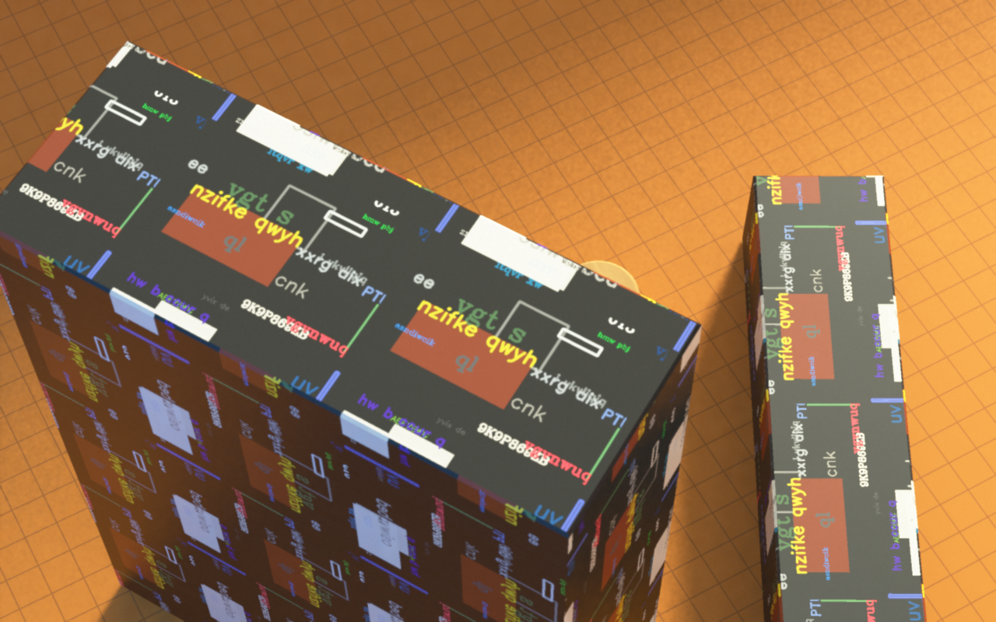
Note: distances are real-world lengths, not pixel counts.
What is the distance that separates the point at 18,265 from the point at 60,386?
6.0cm

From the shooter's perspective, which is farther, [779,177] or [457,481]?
[779,177]

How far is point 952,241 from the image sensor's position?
72.7 cm

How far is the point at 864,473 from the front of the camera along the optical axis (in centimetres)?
64.1

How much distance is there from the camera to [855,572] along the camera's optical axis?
62.5 centimetres

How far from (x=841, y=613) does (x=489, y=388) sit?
198 millimetres

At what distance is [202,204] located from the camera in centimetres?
48.7

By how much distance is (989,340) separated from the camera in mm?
708

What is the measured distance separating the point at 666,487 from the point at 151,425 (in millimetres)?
127

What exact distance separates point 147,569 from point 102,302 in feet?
0.56

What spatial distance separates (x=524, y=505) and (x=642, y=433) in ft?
0.11

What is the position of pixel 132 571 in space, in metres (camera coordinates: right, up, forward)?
(-0.109, -0.078, 0.647)

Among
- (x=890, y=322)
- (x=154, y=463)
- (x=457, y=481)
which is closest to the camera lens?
(x=457, y=481)

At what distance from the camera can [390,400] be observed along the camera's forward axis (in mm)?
462

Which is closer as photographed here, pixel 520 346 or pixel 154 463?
pixel 520 346

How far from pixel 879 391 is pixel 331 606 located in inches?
7.41

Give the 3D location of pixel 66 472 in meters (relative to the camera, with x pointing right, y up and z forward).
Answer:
(-0.136, -0.051, 0.686)

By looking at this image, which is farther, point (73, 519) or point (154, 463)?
point (73, 519)

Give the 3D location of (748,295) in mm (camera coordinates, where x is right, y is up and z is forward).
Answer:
(82, 5, 706)

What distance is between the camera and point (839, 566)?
0.63 meters

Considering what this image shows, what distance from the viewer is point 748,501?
2.231 ft

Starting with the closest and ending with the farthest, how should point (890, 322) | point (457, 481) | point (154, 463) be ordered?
point (457, 481) → point (154, 463) → point (890, 322)

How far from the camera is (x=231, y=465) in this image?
52.3cm
